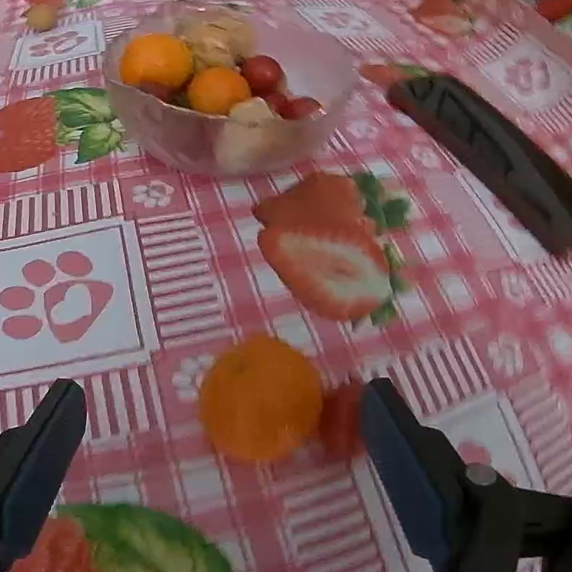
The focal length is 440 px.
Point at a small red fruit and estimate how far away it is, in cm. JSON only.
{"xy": [341, 418], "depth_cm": 12.4}
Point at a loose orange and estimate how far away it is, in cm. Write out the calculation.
Pixel: (260, 398)
Edge pixels: (207, 440), (312, 362)
Span in the image = sqrt((312 - 207)^2 + (440 - 362)^2) = 131 px
True span: about 3.8 cm
Distance from the camera = focal length * true span / span in the image = 440 * 3.8 / 131 = 12.8 cm
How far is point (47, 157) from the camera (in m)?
0.217
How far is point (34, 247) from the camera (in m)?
0.181
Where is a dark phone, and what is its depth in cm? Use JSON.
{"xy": [494, 158], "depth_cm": 22.2}
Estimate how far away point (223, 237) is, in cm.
18.8
